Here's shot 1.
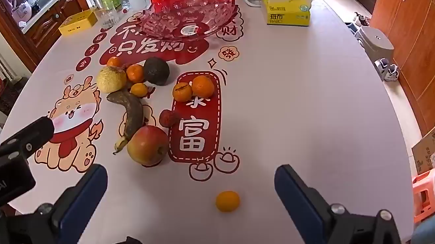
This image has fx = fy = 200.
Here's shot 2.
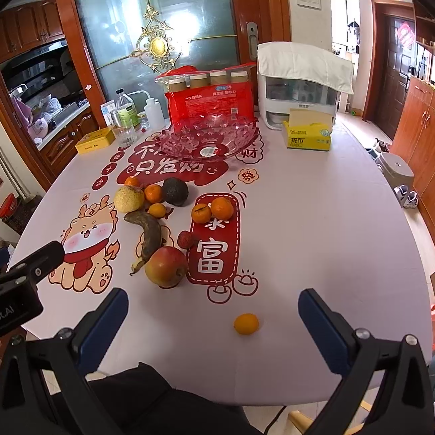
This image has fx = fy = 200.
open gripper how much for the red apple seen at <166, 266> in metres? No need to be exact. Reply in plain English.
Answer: The red apple seen at <166, 266> measures 0.06 metres across.
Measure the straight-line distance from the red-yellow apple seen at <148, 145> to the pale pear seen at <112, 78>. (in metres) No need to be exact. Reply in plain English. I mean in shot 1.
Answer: Going straight from the red-yellow apple seen at <148, 145> to the pale pear seen at <112, 78> covers 0.19 metres.
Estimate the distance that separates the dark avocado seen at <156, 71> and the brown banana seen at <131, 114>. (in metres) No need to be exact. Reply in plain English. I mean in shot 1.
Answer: The vector from the dark avocado seen at <156, 71> to the brown banana seen at <131, 114> has a length of 0.10 metres.
